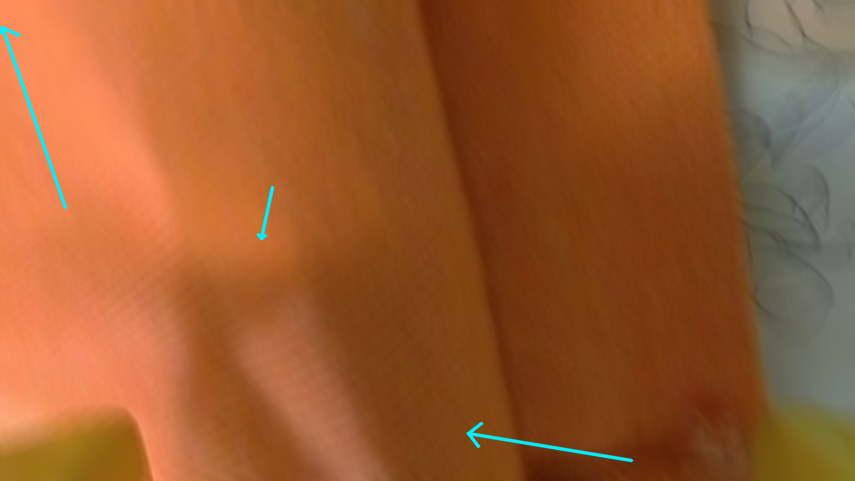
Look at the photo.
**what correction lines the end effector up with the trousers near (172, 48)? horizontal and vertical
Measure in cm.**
Go 2.7 cm left and 4.4 cm up.

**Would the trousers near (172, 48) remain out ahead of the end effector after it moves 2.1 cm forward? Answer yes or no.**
No

